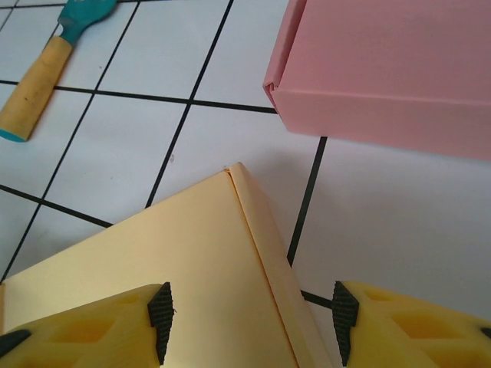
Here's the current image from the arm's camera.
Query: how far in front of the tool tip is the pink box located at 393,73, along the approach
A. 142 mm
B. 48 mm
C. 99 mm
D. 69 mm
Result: D
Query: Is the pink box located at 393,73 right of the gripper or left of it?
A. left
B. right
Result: B
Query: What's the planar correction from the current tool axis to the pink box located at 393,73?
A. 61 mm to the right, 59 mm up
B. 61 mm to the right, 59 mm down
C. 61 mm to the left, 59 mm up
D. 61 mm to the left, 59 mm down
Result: A
